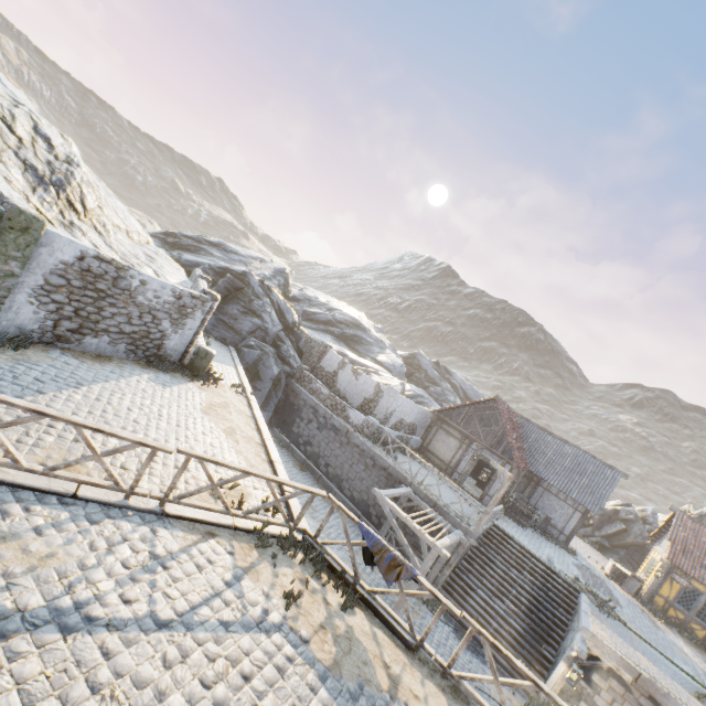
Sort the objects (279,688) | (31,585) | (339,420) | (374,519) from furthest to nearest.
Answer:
(339,420) → (374,519) → (279,688) → (31,585)

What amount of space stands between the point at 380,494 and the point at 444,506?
13.4 ft

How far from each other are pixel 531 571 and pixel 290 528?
14.5 meters

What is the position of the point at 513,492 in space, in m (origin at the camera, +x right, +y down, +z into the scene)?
(11.18, 9.72, 24.58)

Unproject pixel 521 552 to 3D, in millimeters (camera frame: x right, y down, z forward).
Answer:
(8318, 9845, 17453)

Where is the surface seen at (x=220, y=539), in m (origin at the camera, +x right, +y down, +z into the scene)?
(-2.54, 3.58, 6.76)

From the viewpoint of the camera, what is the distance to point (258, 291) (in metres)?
23.8

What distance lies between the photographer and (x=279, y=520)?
7.92 metres

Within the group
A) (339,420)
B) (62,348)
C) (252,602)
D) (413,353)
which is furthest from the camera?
(413,353)

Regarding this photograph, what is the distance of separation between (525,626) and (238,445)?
1430 cm

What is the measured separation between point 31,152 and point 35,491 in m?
15.3

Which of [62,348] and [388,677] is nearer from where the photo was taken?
[388,677]

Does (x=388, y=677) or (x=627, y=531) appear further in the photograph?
(x=627, y=531)

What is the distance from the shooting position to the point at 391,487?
1789cm

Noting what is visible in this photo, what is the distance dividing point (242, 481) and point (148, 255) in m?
15.7

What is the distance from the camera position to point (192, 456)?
6551 millimetres

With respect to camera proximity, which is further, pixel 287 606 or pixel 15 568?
pixel 287 606

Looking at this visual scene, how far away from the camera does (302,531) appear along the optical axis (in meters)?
8.16

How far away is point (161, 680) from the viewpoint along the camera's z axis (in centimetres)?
419

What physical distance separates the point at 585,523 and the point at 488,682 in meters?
31.1

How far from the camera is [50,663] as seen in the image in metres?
3.78

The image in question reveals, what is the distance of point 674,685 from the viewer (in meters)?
12.4

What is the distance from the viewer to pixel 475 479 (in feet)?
87.5
